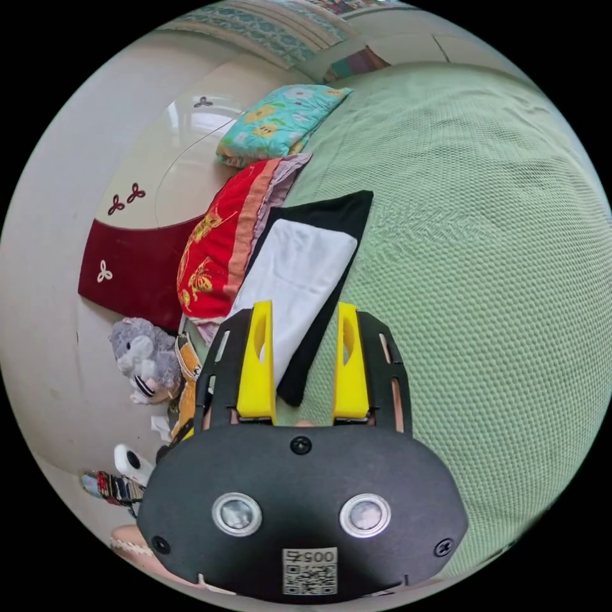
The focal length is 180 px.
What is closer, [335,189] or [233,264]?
[335,189]

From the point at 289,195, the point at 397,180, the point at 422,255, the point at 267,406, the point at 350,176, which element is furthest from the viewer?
the point at 289,195

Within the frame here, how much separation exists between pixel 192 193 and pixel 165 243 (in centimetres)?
22.2

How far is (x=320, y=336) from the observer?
22.9cm

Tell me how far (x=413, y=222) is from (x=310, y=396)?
0.258 m

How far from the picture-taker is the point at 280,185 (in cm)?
39.3

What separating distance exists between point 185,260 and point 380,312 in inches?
21.75

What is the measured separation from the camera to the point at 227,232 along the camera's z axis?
1.349ft

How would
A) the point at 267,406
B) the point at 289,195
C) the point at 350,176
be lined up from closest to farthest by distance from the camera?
the point at 267,406
the point at 350,176
the point at 289,195

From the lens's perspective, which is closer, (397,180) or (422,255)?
(422,255)

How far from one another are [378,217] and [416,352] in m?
0.179

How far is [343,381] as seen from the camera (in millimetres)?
70

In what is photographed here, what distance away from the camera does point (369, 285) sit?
0.203 metres

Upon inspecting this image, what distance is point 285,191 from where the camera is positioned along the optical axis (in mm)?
408

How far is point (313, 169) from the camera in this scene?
362 millimetres

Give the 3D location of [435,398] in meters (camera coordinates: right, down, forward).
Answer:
(0.117, 0.083, 0.127)

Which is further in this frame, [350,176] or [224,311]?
[224,311]

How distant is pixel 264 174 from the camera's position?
38.9 cm

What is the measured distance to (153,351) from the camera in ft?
1.661

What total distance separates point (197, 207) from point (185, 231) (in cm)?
10.7

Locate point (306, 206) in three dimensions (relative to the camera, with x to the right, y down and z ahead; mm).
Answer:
(-3, -198, 311)

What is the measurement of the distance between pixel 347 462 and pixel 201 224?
0.586m

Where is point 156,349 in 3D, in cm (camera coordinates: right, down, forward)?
(-58.2, 15.3, 52.4)
